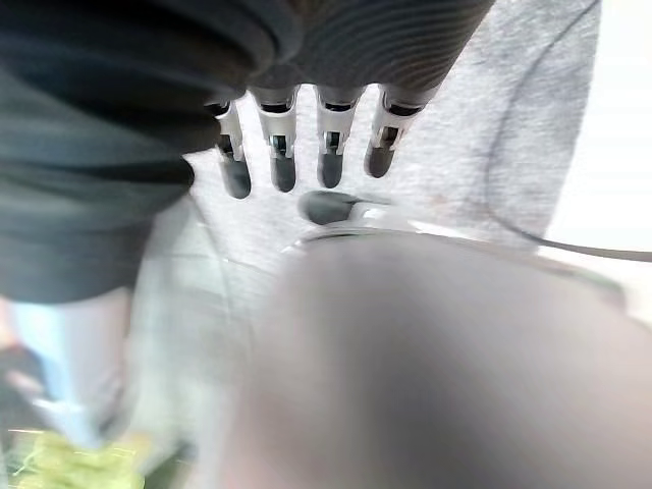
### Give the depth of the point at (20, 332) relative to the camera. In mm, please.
63 mm.

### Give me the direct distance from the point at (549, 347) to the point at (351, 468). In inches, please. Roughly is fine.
3 in.

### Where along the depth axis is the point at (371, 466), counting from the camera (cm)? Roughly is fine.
12 cm.

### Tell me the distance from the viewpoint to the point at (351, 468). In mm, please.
116 mm.

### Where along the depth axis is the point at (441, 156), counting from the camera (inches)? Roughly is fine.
24 in.

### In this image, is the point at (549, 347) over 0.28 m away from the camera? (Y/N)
N.

